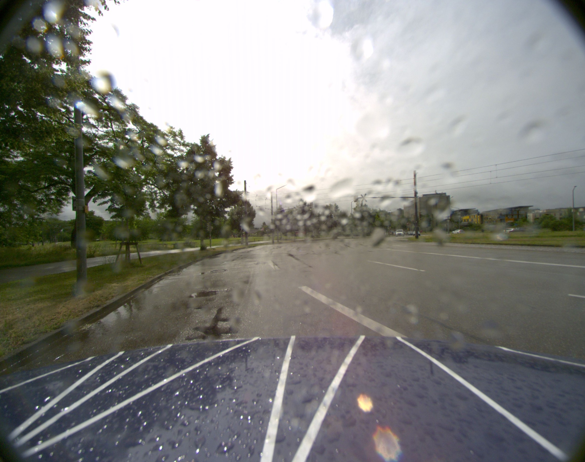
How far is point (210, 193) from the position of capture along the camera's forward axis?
1685 cm

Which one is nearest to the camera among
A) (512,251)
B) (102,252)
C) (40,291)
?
(40,291)

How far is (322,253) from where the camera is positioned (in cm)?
1531

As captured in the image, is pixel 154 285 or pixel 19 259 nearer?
pixel 154 285

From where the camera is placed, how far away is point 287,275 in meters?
8.00

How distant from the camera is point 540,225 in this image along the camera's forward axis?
55.5 metres

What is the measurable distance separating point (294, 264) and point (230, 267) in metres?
3.19

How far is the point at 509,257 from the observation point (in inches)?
379

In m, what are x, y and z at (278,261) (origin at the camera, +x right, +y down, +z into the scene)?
(-0.88, 1.60, 11.80)

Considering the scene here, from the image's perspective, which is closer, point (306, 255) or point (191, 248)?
point (306, 255)

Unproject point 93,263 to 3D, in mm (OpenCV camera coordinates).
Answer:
(-12618, 1925, 12955)

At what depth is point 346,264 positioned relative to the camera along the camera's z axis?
31.6ft

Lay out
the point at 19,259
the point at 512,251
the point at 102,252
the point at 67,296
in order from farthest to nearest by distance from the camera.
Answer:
1. the point at 102,252
2. the point at 19,259
3. the point at 512,251
4. the point at 67,296

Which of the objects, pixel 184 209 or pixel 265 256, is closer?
pixel 265 256

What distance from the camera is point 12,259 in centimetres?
1217

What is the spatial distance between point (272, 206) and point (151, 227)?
4359 cm

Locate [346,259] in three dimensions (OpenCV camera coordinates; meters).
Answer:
(2.94, 1.44, 11.44)

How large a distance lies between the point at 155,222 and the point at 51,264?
2036 inches

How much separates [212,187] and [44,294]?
40.0 feet

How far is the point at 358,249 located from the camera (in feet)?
54.1

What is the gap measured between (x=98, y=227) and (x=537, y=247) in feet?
358

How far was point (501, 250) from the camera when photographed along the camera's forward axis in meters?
12.0

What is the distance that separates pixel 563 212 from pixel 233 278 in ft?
279
